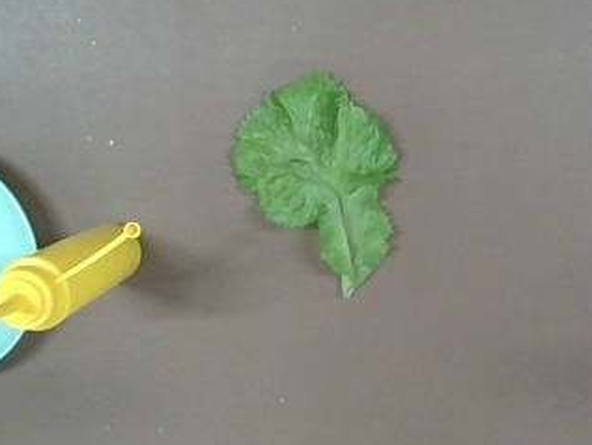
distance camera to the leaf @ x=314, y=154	55.0 centimetres
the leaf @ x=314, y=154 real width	14.0 centimetres
